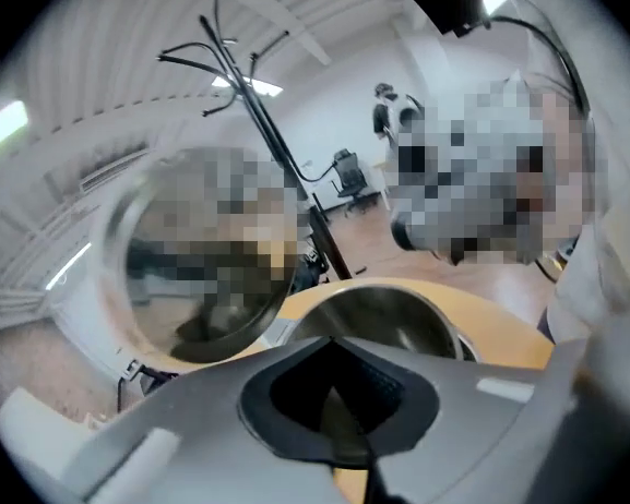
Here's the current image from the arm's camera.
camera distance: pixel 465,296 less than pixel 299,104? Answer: yes
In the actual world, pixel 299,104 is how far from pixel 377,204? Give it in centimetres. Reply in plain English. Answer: The 3D distance between pixel 299,104 and pixel 377,204 comes to 245.6 cm.
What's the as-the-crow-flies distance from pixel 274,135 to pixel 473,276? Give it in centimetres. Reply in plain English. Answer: The segment joining pixel 274,135 and pixel 473,276 has a length of 161.5 cm.
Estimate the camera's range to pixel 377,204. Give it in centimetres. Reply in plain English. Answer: In this image, the depth of pixel 377,204 is roughly 297.6 cm.
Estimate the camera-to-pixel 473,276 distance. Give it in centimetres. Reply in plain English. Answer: The range from the camera to pixel 473,276 is 100.0 cm.
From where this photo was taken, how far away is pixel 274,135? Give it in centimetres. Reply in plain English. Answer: From the lens, pixel 274,135 is about 41.8 cm away.
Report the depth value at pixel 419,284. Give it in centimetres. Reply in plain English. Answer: The distance from the camera to pixel 419,284 is 35.0 cm.
